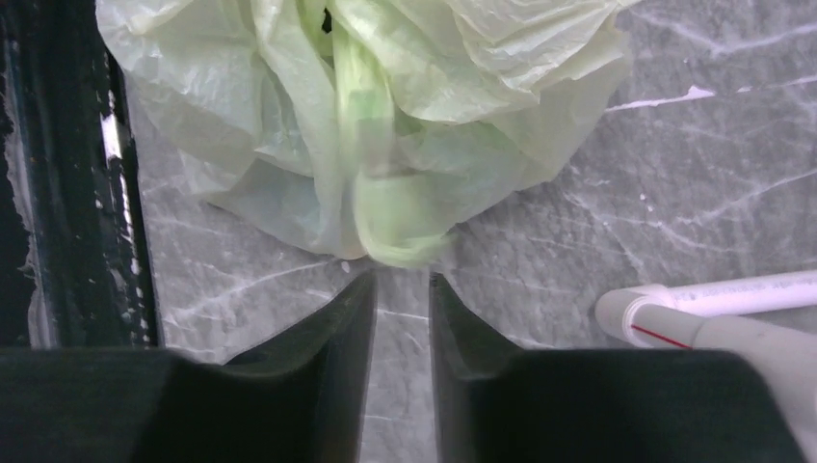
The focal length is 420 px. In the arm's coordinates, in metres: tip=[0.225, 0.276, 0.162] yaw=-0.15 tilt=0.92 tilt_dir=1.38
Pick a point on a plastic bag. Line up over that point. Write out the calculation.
Plastic bag: pixel (358, 132)
Spot straight below the gripper: (398, 265)
Error right in the picture: about -0.017 m
Error up in the picture: about 0.059 m
Picture right, in the arm's axes = (cos(yaw), sin(yaw)) = (cos(-0.15), sin(-0.15)) = (0.989, -0.149)
Picture up, in the arm's axes = (-sin(yaw), cos(yaw)) = (0.149, 0.989)
Move = error right * picture right + error up * picture up = -0.017 * (0.989, -0.149) + 0.059 * (0.149, 0.989) = (-0.008, 0.061) m
New position = tip + move = (0.225, 0.276) + (-0.008, 0.061) = (0.217, 0.337) m
Distance to move = sqrt((-0.008)^2 + 0.061^2) = 0.062 m
Already lined up (within 0.02 m)? 0.062 >= 0.02, so no
